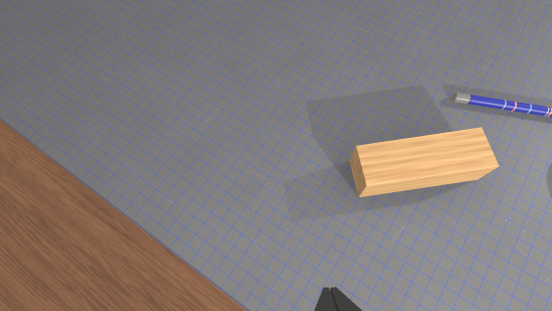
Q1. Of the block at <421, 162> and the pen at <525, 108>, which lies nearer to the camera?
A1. The block is in front.

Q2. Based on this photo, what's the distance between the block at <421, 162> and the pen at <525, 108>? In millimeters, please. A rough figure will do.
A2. 140 mm or so.

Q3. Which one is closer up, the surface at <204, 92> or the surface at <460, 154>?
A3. The surface at <460, 154> is nearer.

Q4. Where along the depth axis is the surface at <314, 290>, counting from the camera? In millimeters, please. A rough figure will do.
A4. I'd say 267 mm.

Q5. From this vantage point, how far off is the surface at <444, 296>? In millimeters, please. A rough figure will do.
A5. Depth: 261 mm.

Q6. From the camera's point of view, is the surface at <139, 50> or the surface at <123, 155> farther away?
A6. I think the surface at <139, 50>.

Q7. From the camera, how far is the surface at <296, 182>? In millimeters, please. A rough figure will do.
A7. Estimated at 306 mm.

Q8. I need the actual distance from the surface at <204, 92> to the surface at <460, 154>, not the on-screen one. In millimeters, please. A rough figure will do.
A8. I'd say 257 mm.

